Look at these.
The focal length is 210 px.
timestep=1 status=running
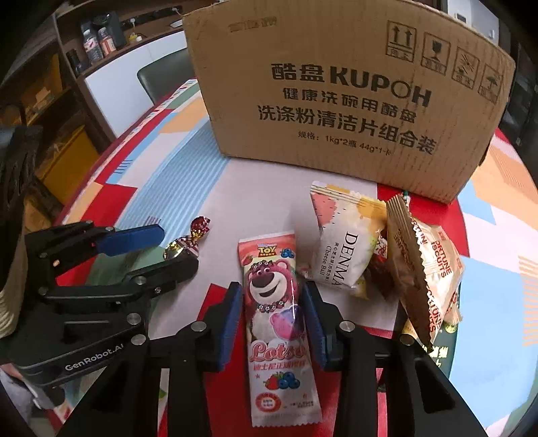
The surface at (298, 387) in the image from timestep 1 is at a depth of 8.7 cm.
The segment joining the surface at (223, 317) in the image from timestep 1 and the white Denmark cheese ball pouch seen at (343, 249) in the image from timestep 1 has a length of 6.4 cm.
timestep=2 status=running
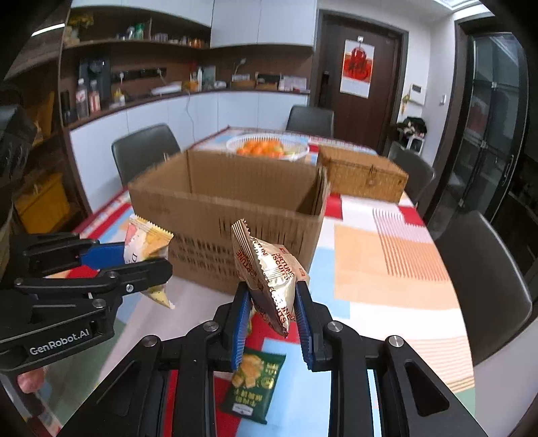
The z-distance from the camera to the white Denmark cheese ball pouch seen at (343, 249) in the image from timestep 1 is 9.6 cm.
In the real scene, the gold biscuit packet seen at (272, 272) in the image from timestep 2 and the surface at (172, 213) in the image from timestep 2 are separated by 16.0 cm, point to point.
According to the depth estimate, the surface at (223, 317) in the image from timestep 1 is 8.5 cm from the camera.
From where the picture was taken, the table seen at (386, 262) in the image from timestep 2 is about 34.8 cm away.
